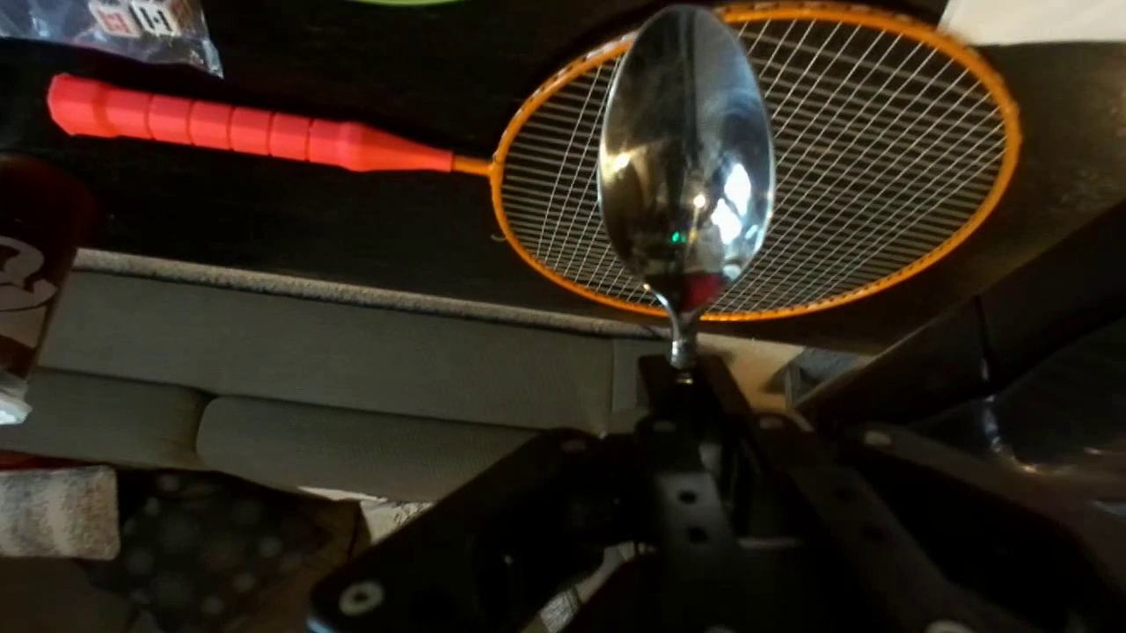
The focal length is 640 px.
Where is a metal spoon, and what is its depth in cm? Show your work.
Position in the image: (686, 150)
Endpoints: (599, 187), (773, 187)
Size in pixels = 773 - 599 = 174 px
Real size ≈ 4.2 cm
Distance from the camera = focal length · real size / size in pixels = 640 · 4.2 / 174 = 15.4 cm
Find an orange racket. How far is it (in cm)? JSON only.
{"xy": [893, 111], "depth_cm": 30.9}
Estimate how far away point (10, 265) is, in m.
0.37
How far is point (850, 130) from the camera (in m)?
0.32
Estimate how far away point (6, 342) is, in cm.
35.9
